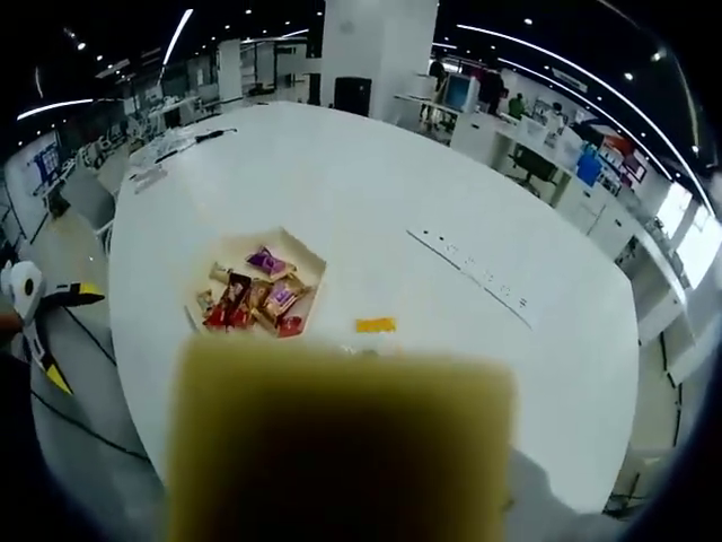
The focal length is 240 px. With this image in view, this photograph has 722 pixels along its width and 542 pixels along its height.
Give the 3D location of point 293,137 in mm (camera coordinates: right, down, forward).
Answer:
(-236, -516, 746)

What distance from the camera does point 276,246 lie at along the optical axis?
371 mm

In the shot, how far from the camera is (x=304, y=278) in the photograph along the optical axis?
34.1 centimetres

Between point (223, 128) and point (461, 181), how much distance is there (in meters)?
1.125

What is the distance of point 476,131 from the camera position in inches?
65.29

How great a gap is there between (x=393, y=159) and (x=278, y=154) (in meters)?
0.356

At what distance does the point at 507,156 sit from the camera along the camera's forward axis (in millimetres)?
2117

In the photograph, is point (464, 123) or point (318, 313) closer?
point (318, 313)

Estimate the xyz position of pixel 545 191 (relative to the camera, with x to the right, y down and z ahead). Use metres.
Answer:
(2.452, -1.118, 2.230)

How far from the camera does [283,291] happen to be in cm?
30.1

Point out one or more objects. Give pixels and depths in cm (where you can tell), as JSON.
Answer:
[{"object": "tray", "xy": [302, 251], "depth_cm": 34.9}, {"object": "yellow packet", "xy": [376, 325], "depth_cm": 29.8}, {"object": "blurred yellow block", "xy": [339, 440]}]

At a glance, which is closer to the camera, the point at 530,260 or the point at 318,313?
the point at 318,313

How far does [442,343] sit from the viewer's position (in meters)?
0.301

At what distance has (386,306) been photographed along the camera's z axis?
1.090 ft

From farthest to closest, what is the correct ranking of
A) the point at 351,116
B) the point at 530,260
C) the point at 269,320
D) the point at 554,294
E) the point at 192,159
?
the point at 351,116 → the point at 192,159 → the point at 530,260 → the point at 554,294 → the point at 269,320

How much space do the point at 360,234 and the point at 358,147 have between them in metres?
0.451

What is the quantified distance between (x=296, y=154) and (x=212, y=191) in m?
0.279

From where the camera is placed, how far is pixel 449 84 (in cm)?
159.7
